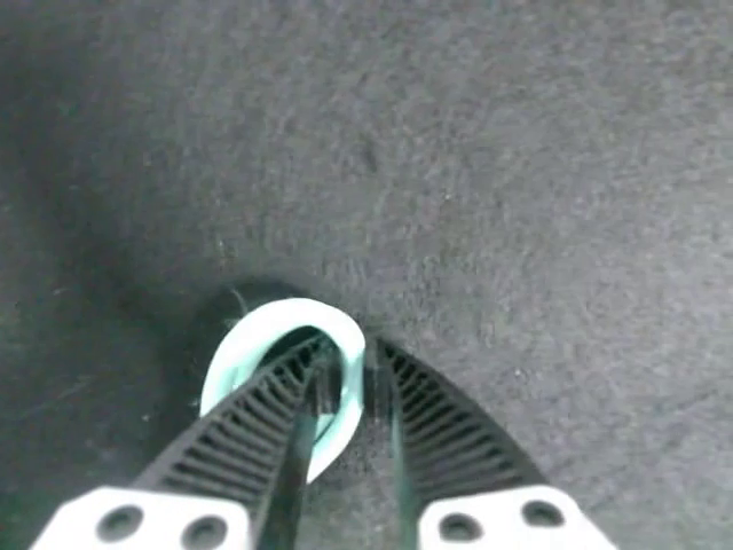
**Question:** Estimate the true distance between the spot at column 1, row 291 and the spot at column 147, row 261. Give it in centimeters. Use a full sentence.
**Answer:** The straight-line distance between the spot at column 1, row 291 and the spot at column 147, row 261 is 3.9 cm.

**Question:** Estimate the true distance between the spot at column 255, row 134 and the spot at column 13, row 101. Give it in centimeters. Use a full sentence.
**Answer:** The straight-line distance between the spot at column 255, row 134 and the spot at column 13, row 101 is 6.4 cm.

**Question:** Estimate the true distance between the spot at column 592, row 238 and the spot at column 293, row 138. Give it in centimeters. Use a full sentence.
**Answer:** The straight-line distance between the spot at column 592, row 238 and the spot at column 293, row 138 is 8.2 cm.

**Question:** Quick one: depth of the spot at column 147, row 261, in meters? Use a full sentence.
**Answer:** The spot at column 147, row 261 is at a depth of 0.140 m.

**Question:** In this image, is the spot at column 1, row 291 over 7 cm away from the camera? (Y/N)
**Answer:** Y

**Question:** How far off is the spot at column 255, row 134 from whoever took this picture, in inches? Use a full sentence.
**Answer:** Looking through the camera, the spot at column 255, row 134 is about 5.2 in away.

